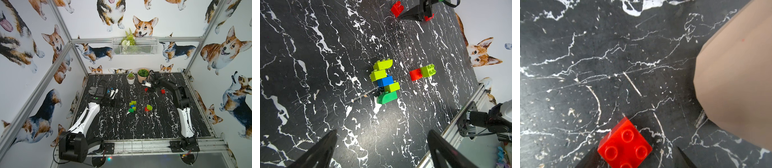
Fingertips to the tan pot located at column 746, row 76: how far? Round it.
9 cm.
